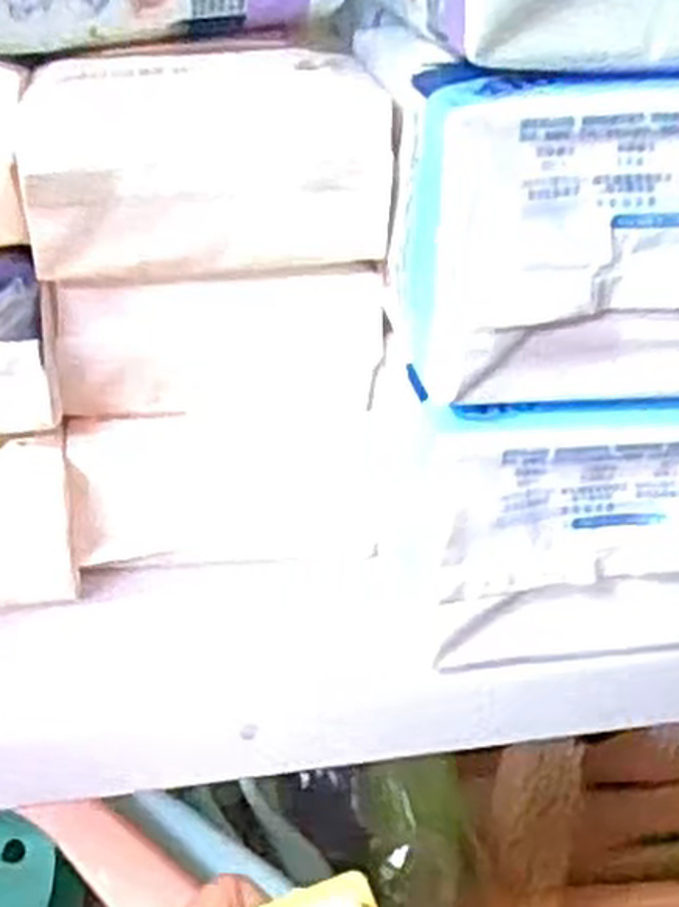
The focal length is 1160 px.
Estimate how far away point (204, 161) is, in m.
0.277
